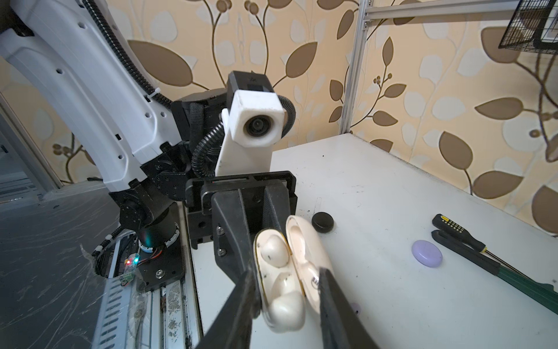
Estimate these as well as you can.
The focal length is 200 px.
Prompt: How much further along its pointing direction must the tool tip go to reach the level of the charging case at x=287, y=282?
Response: 13 millimetres

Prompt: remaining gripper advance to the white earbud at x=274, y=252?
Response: 22 millimetres

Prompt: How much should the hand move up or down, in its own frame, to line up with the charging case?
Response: 20 millimetres down

